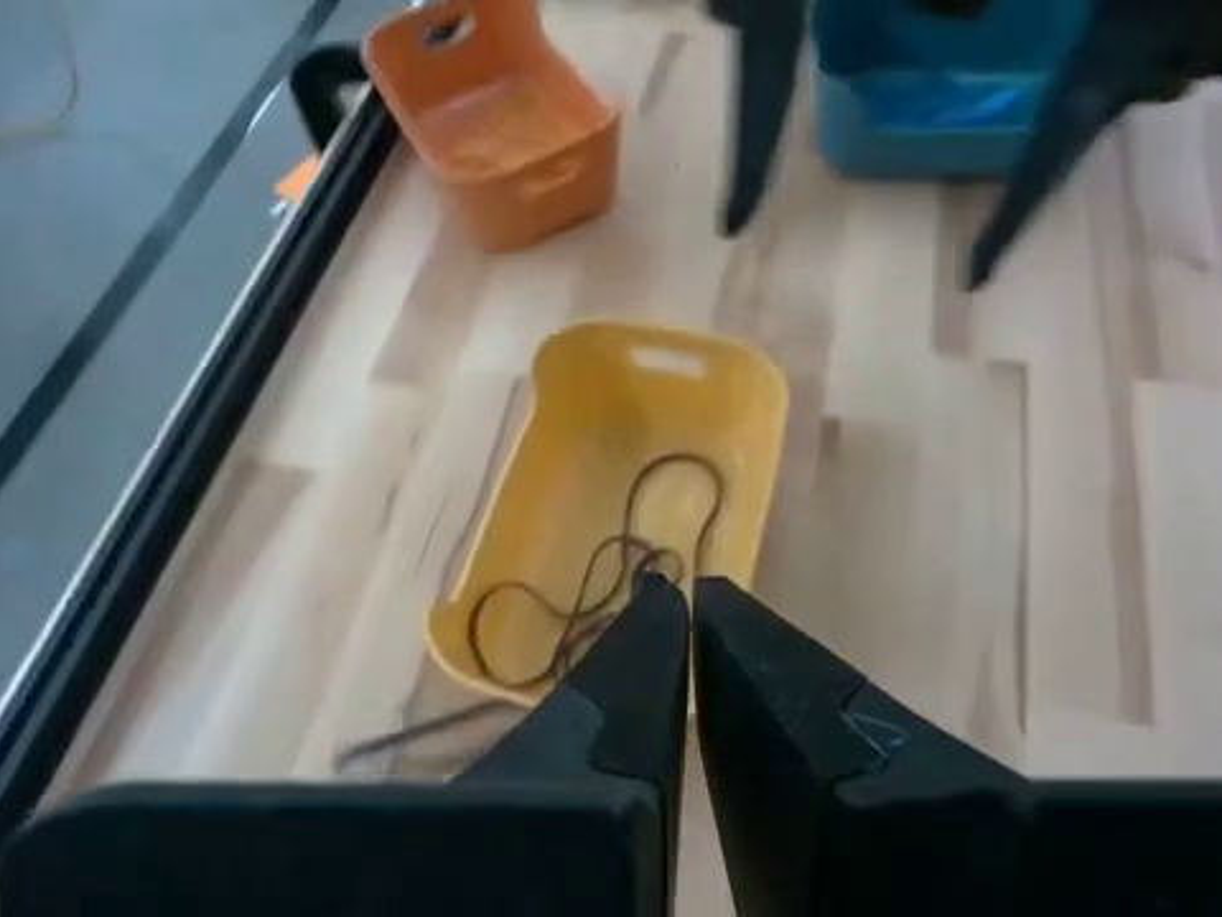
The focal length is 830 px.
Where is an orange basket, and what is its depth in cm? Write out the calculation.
Location: (507, 123)
Endpoints: (425, 161), (570, 67)
Size in the image = sqrt((570 - 425)^2 + (161 - 67)^2) = 173 px
True size: about 9.9 cm
Depth = focal length * true size / size in the image = 830 * 9.9 / 173 = 47.5 cm
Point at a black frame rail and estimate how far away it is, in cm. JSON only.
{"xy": [21, 750], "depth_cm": 31.1}
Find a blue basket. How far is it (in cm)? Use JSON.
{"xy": [930, 80], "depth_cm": 46.5}
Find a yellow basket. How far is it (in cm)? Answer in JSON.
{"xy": [647, 393], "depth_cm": 35.9}
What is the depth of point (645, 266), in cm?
42.5
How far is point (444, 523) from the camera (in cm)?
36.2
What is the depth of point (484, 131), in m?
0.489
